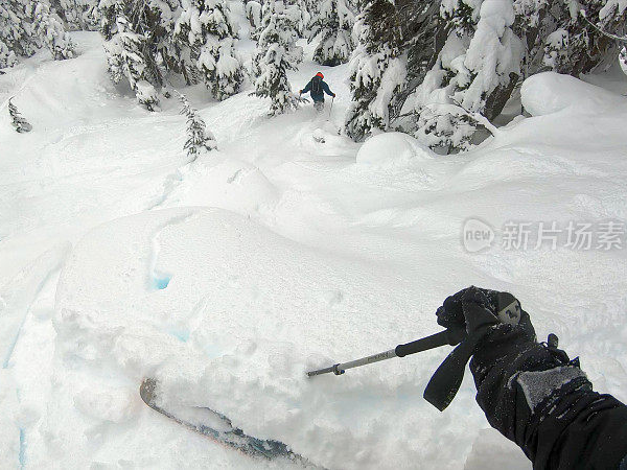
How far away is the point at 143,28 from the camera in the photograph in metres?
17.3

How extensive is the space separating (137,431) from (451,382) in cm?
280

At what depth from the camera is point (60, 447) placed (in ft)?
10.5

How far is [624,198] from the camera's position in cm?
503

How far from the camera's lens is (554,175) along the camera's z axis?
5928 millimetres

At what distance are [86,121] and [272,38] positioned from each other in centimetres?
1080

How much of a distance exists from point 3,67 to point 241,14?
68.8 ft

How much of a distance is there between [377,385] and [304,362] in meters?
0.65

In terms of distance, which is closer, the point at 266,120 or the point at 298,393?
the point at 298,393

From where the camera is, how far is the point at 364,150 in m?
8.91

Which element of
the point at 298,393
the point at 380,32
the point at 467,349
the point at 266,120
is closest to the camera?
the point at 467,349

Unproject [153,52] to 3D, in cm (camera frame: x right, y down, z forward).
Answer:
(-855, -965, 1847)

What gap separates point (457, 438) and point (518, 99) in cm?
1080

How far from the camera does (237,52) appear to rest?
17299mm

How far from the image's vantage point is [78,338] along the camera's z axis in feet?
12.8

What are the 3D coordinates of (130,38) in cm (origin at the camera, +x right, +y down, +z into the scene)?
(-873, -933, 1641)

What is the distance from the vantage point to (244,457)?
3012 mm

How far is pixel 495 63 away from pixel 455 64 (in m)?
0.79

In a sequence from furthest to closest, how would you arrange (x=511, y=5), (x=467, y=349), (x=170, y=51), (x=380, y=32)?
(x=170, y=51)
(x=380, y=32)
(x=511, y=5)
(x=467, y=349)

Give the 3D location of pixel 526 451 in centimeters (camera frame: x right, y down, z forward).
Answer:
(95, 98, 176)

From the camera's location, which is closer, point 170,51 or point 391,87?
point 391,87

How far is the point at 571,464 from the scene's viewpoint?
1.57 meters

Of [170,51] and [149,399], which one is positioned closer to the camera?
[149,399]
